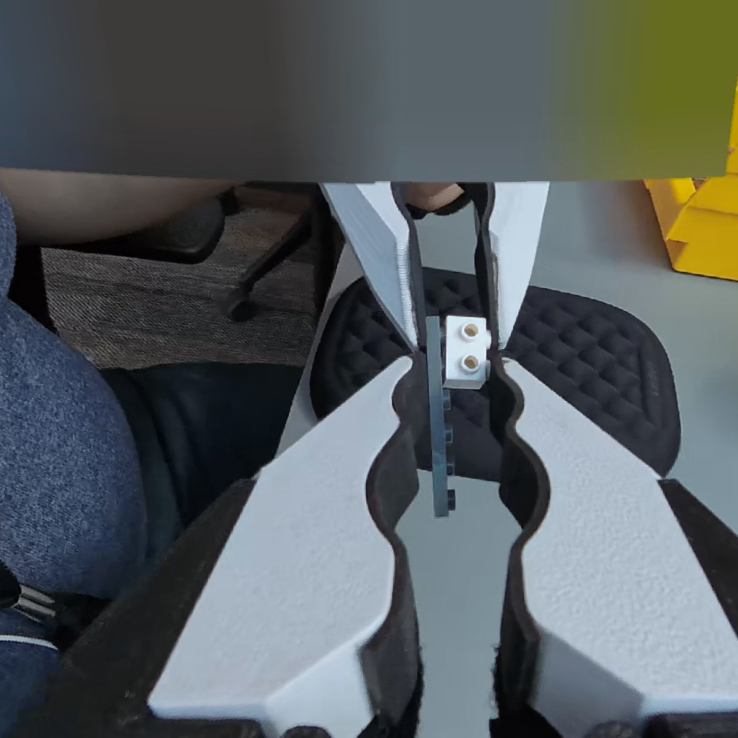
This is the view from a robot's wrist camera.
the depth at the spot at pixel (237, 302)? about 135.6 centimetres
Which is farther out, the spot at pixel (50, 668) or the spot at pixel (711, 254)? the spot at pixel (711, 254)
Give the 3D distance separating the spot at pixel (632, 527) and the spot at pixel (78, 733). about 7.0 centimetres
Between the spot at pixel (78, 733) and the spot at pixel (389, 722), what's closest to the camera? the spot at pixel (78, 733)
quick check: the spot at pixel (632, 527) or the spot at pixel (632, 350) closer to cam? the spot at pixel (632, 527)
